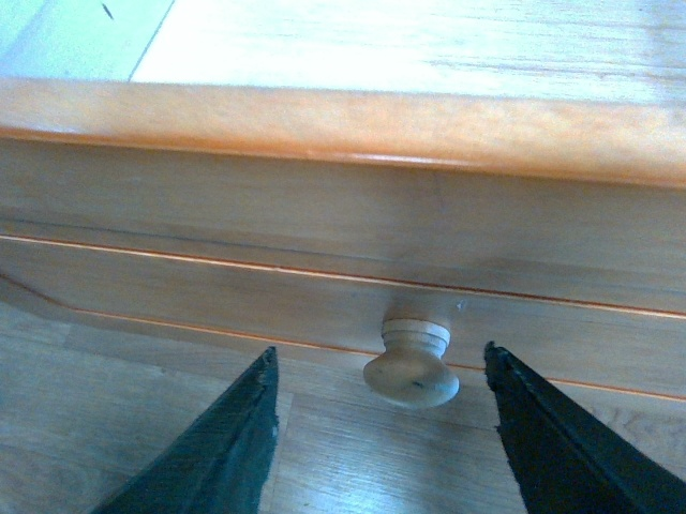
Along the viewing direction, how far away is the round pale knob at pixel [414, 366]? A rough figure will do. 104 millimeters
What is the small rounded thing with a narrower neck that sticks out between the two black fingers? A drawer knob
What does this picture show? Two dark gripper fingers are reaching toward the front of a piece of wooden furniture, seen close up from above.
What distance is the spot at pixel [429, 390] from the camera at? A rough figure will do. 107 millimeters
Which sits in front relative to the camera, the spot at pixel [63, 346] or the spot at pixel [189, 470]? The spot at pixel [189, 470]
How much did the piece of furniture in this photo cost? The photo can't show what the furniture cost.
Is it more than 600 millimeters from the camera to the spot at pixel [475, 465]? No
